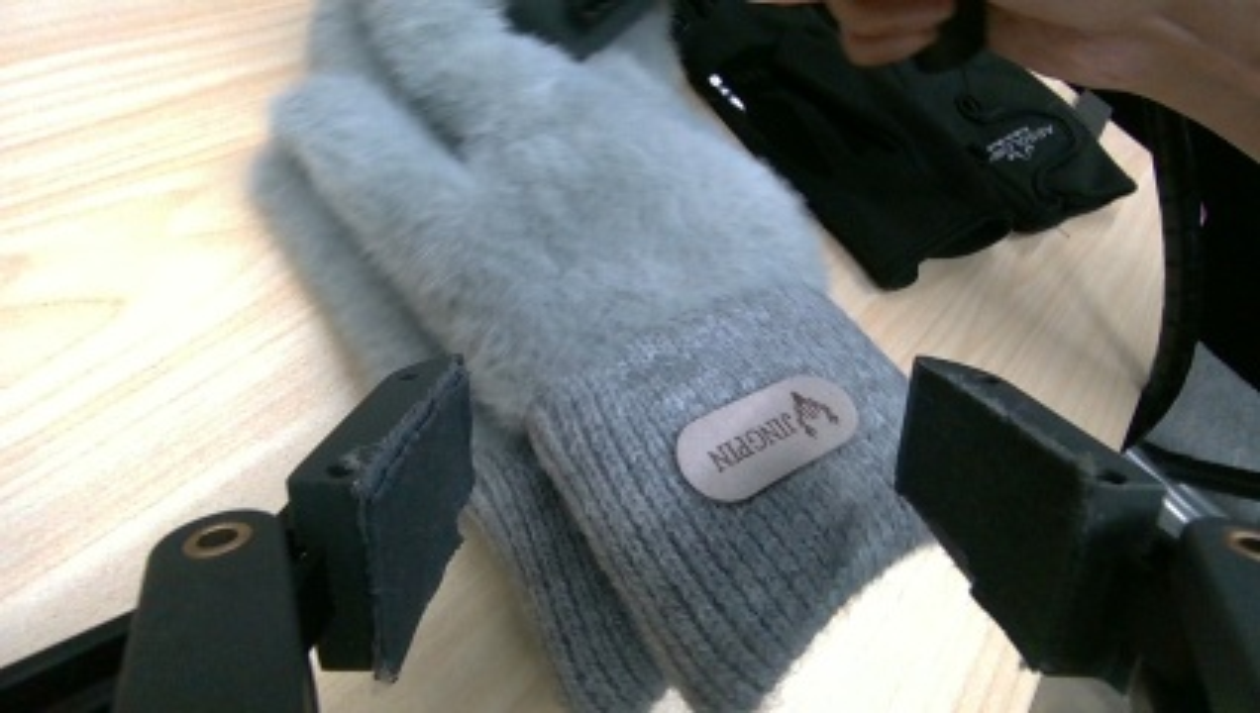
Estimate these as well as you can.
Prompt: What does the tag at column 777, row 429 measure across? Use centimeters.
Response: 1.7cm

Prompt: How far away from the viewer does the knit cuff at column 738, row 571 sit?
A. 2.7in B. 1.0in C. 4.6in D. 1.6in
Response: C

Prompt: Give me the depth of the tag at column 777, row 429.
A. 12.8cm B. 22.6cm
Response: A

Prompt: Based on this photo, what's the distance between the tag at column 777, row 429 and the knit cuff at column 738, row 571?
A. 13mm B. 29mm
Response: B

